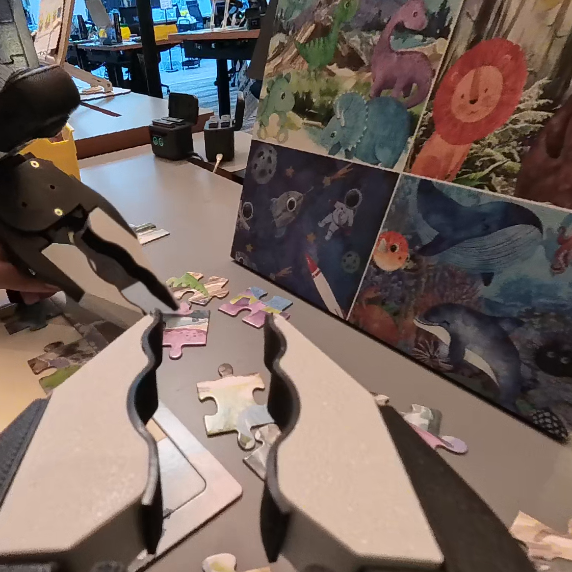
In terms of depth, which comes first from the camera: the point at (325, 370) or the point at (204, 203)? The point at (325, 370).
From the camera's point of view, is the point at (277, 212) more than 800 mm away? No.
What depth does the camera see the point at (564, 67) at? 246 mm.
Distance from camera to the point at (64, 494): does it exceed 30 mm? Yes.
